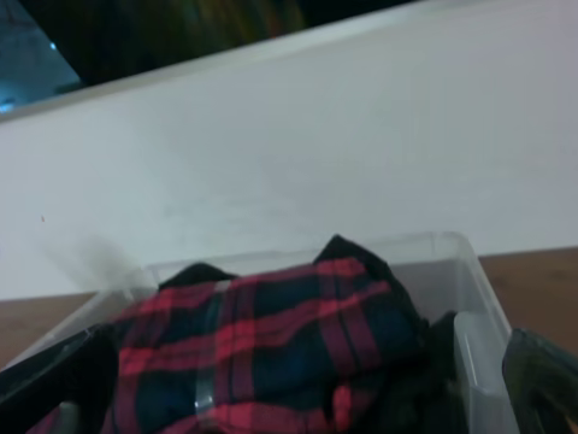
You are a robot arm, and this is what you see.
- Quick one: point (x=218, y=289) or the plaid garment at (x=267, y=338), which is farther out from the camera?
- point (x=218, y=289)
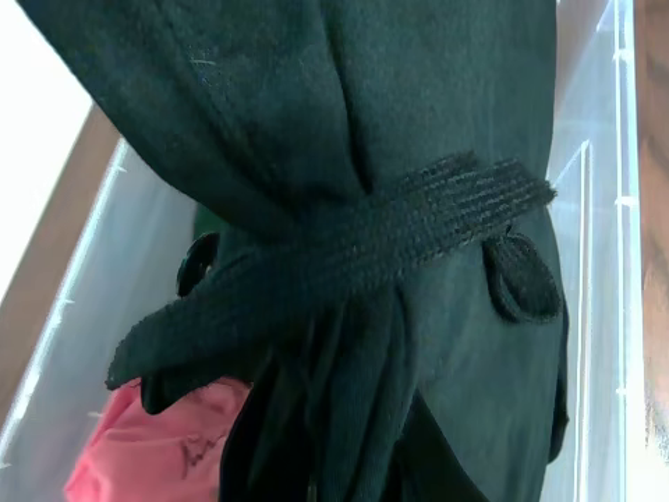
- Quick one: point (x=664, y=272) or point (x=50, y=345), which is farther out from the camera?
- point (x=664, y=272)
